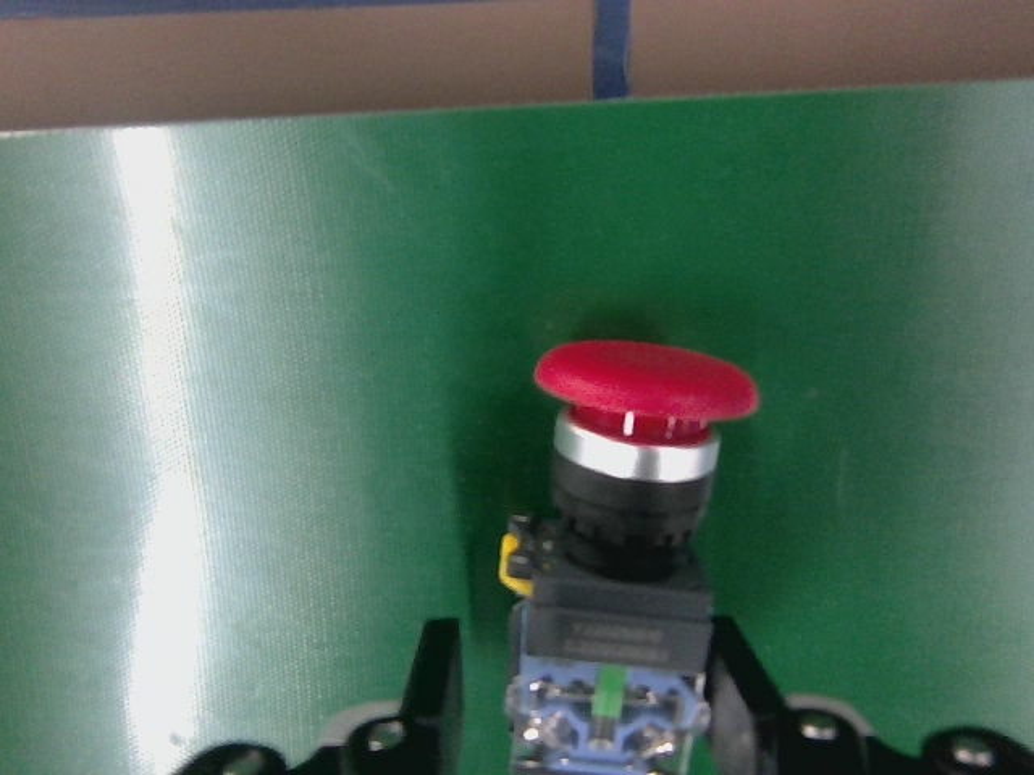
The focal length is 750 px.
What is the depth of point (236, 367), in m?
0.151
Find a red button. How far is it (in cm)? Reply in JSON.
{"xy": [648, 389], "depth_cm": 12.8}
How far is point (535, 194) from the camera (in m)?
0.144
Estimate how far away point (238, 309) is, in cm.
14.9
